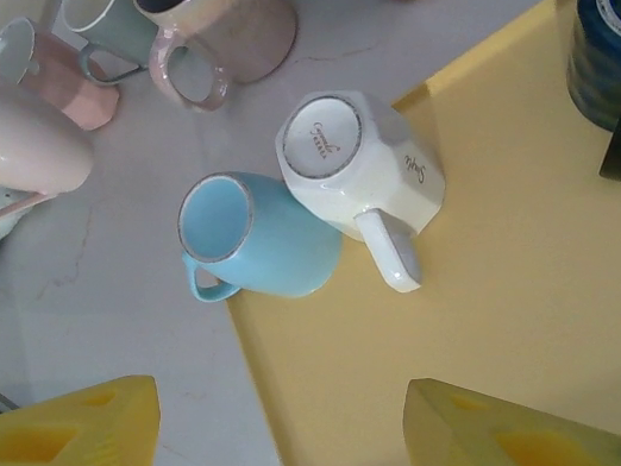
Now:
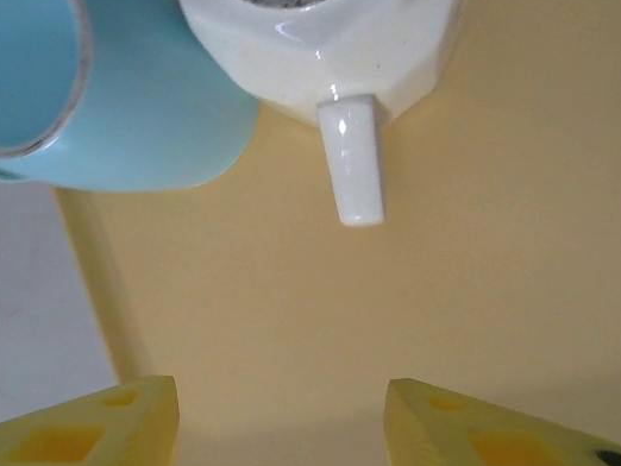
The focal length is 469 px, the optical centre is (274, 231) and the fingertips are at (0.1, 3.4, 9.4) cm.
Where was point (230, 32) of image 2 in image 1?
[305, 192]
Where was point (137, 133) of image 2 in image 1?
[274, 250]
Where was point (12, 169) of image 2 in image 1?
[216, 272]
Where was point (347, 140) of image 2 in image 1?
[373, 233]
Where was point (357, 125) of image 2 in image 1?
[375, 224]
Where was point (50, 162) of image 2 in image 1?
[234, 267]
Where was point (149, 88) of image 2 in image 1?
[278, 227]
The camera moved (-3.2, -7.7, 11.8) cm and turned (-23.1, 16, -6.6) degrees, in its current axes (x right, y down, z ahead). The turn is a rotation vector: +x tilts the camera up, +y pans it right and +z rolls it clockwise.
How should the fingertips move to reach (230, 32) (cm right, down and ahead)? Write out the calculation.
Same point in image 1: (305, 192)
Lens distortion: small
Corrected for the turn = (305, 192) rotated by (23.1, -16, 6.6) degrees = (184, -25)
Disparity in y = -25 - 32 = -57 px
Pixels from centre = -25 - 231 = -256 px
Depth = (focal length * move down - pixels from centre * move ahead) / disparity = (469 * (-7.7) - (-256) * 11.8) / (-57) = (-3611.3 - (-3020.8)) / (-57) = -590.5 / (-57) = 10.4 cm
Right of the camera = (x - centre x) * depth / focal length = (230 - 274) * 10.4 / 469 = -1.0 cm
Down from the camera = (y - centre y) * depth / focal length = (32 - 231) * 10.4 / 469 = -4.4 cm
From the fingertips = (right, down, depth) - fingertips = (-1.0, -4.4, 10.4) - (0.1, 3.4, 9.4) = (-1.1, -7.8, 1.0) cm
Would the fingertips close on that exact spot? no
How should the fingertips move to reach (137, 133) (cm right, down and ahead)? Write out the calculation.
Same point in image 1: (274, 250)
Lens distortion: small
Corrected for the turn = (274, 250) rotated by (23.1, -16, 6.6) degrees = (143, 40)
Disparity in y = 40 - 133 = -93 px
Pixels from centre = 40 - 231 = -191 px
Depth = (focal length * move down - pixels from centre * move ahead) / disparity = (469 * (-7.7) - (-191) * 11.8) / (-93) = (-3611.3 - (-2253.8)) / (-93) = -1357.5 / (-93) = 14.6 cm
Right of the camera = (x - centre x) * depth / focal length = (137 - 274) * 14.6 / 469 = -4.3 cm
Down from the camera = (y - centre y) * depth / focal length = (133 - 231) * 14.6 / 469 = -3.1 cm
From the fingertips = (right, down, depth) - fingertips = (-4.3, -3.1, 14.6) - (0.1, 3.4, 9.4) = (-4.4, -6.5, 5.2) cm
Would the fingertips close on that exact spot? no
